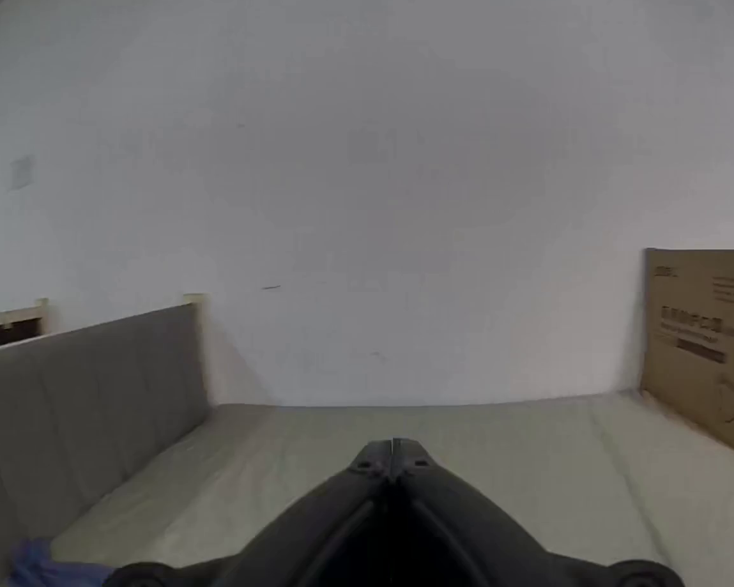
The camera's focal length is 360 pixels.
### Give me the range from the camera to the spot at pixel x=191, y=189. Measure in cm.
about 114.0 cm

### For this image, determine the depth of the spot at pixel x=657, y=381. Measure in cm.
about 94.3 cm

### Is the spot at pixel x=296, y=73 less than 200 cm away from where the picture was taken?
yes

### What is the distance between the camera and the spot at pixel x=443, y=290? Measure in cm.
about 109.5 cm

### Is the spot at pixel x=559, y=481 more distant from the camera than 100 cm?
no

